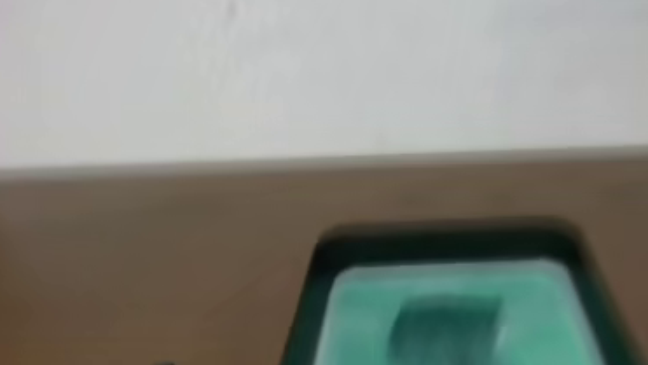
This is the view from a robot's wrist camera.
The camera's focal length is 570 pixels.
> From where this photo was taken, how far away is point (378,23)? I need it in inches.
Approximately 21.7 in
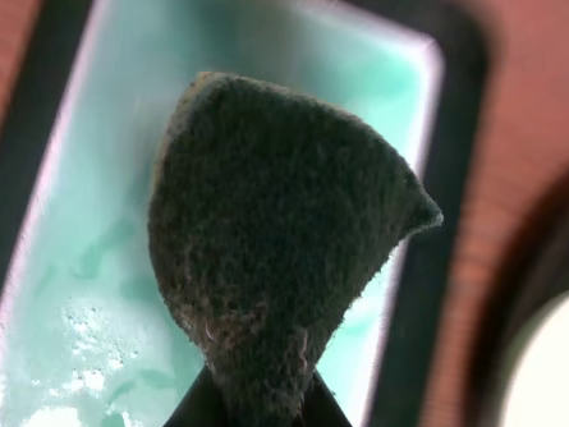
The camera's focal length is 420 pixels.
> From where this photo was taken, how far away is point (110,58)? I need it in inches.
Approximately 7.1 in
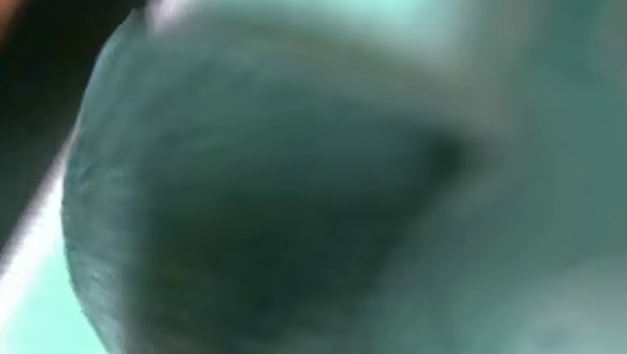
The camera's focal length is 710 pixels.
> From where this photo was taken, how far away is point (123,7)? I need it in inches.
Approximately 5.5 in
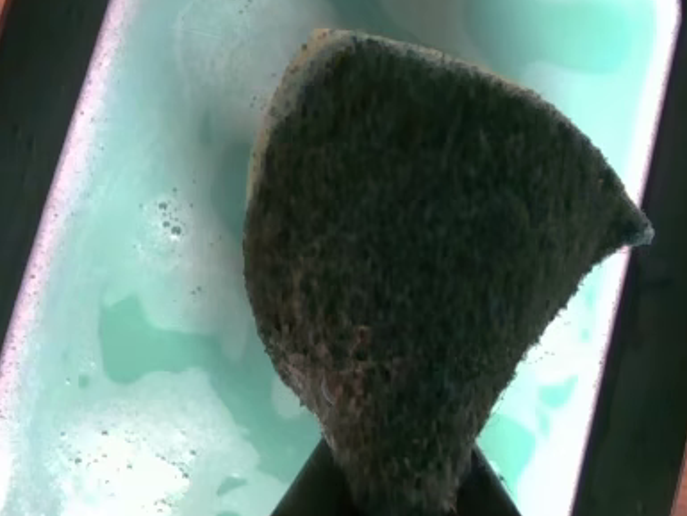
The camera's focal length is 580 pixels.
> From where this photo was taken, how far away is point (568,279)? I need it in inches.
Approximately 2.9 in
